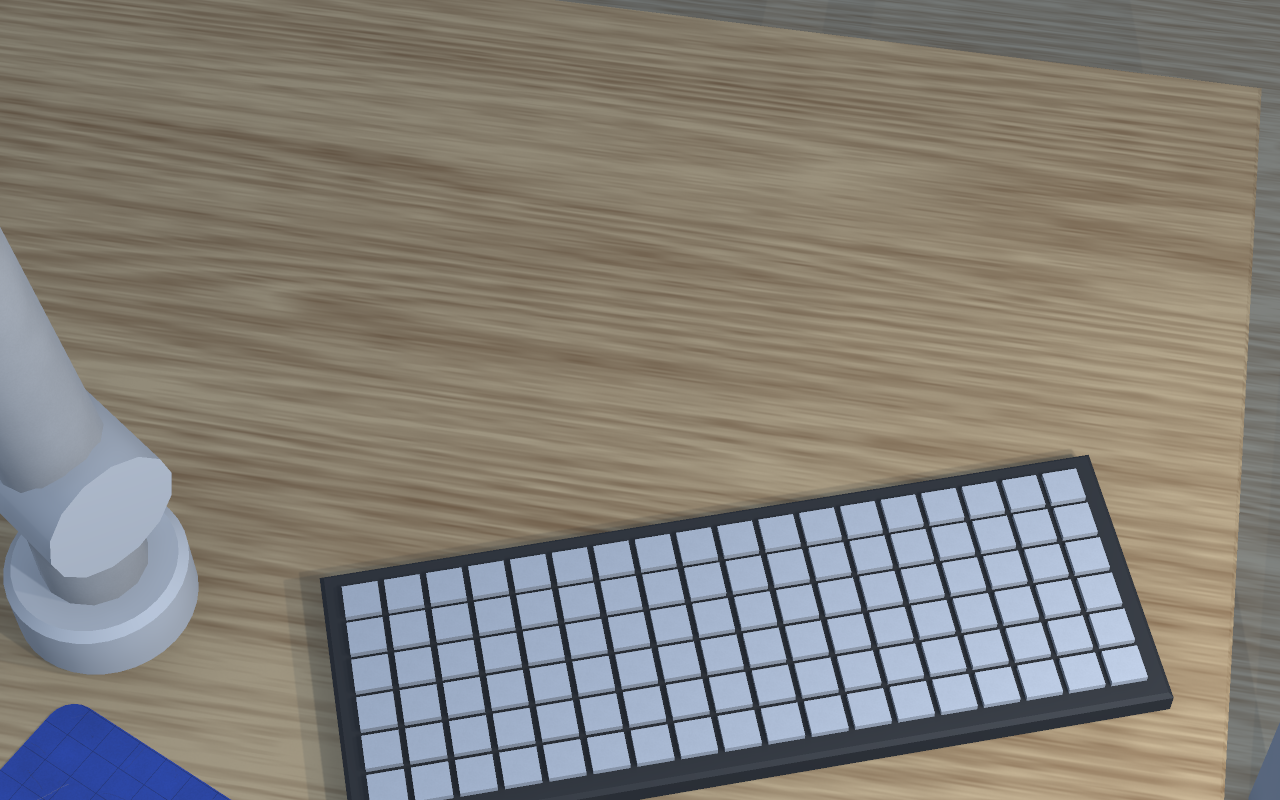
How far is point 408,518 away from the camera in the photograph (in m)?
1.144

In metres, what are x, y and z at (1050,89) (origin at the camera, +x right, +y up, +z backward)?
(0.215, 0.163, -1.295)

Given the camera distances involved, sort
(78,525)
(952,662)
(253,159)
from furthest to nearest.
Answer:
(253,159), (952,662), (78,525)

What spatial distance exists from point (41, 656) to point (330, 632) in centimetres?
13.0

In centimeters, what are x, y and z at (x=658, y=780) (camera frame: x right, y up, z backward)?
(0.8, -16.2, -104.9)

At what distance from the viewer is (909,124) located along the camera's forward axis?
1.282 metres

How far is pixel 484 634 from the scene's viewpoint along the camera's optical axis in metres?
1.091

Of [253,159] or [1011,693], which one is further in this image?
[253,159]

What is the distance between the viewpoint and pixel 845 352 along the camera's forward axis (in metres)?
1.197

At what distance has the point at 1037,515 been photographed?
1121mm

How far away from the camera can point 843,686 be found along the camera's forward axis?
107.4cm

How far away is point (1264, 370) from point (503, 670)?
1.256 metres

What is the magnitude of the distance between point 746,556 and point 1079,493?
0.511 ft

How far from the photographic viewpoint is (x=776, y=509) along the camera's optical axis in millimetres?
1128

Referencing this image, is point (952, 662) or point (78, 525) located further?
point (952, 662)

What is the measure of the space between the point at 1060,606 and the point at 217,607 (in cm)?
37.8

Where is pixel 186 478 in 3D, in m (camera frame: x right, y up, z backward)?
(-0.213, -0.037, -1.159)

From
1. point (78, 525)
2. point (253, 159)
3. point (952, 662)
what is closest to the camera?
point (78, 525)

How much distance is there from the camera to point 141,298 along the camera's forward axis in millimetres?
1222

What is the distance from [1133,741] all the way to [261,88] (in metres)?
0.567

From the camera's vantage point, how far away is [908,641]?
108.6 centimetres

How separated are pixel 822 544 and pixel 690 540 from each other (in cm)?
6.0
